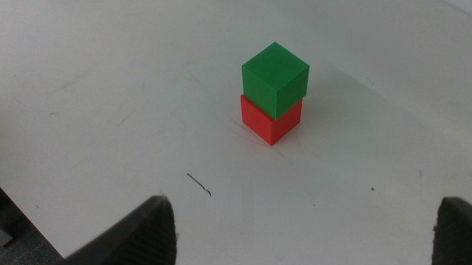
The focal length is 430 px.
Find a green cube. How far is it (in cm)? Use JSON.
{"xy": [276, 72], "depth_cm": 43.4}
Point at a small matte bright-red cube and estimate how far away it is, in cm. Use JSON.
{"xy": [271, 129], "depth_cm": 48.2}
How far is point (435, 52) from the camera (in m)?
0.596
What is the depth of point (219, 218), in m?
0.454
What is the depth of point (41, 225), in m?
0.443
